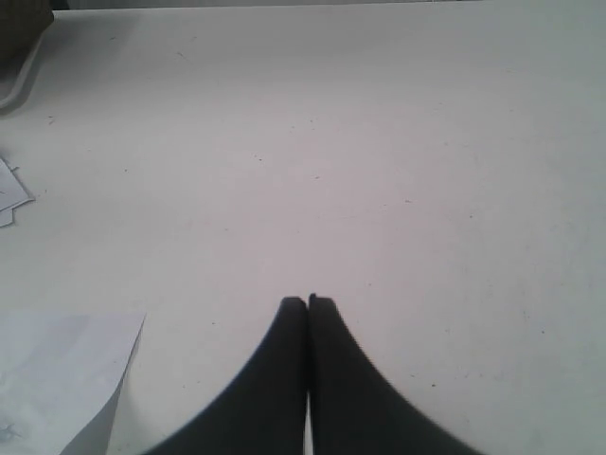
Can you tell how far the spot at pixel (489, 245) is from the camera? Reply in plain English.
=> The image puts the spot at pixel (489, 245) at a depth of 32.1 centimeters.
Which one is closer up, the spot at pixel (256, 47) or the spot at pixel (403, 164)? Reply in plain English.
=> Of the spot at pixel (403, 164) and the spot at pixel (256, 47), the one nearer the lens is the spot at pixel (403, 164).
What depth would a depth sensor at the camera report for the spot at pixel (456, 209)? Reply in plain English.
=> The camera sees the spot at pixel (456, 209) at a depth of 34.9 centimeters.
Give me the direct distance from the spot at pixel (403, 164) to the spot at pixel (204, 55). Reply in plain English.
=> The spot at pixel (403, 164) and the spot at pixel (204, 55) are 29.3 centimeters apart.
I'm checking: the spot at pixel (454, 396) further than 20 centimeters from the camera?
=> Yes
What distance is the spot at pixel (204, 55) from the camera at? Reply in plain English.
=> The depth at the spot at pixel (204, 55) is 55.2 centimeters.
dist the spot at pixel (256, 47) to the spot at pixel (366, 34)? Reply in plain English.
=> The spot at pixel (366, 34) lies at a distance from the spot at pixel (256, 47) of about 13.9 centimeters.
